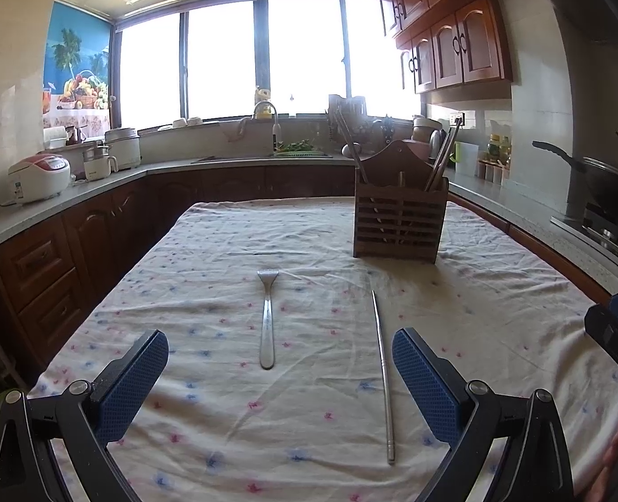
Distance of the cloth-covered tabletop located at (291, 471) from the lens? Round it. Reply in plain English. About 14 cm from the camera.
Is distance camera to the point at (247, 97) smaller than 400 cm? Yes or no? Yes.
Please determine whether the point at (163, 265) is closer to the camera than the point at (66, 370). Yes or no? No.
I'd like to know which is nearer the camera: the point at (294, 89) or the point at (124, 265). Reply in plain English. The point at (124, 265) is closest.
How far into the scene is the point at (313, 478), counting from the camera? Round it. Reply in plain English. 13 cm.
What's the depth of the point at (222, 66) in this frame? Round it. Reply in plain English. Estimated at 177 cm.
The point at (222, 66) is how far from the cloth-covered tabletop located at (291, 471)? Round it. Reply in plain English. Best guess: 240 cm.
